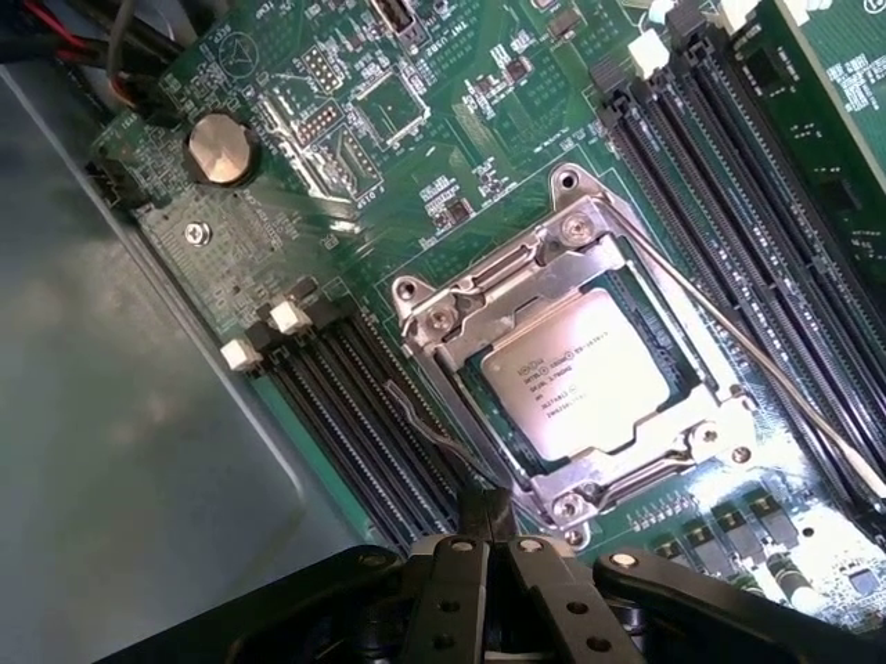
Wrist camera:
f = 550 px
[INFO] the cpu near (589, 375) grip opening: 42 mm
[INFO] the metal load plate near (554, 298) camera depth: 151 mm
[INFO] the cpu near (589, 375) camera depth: 154 mm
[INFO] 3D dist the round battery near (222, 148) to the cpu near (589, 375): 126 mm
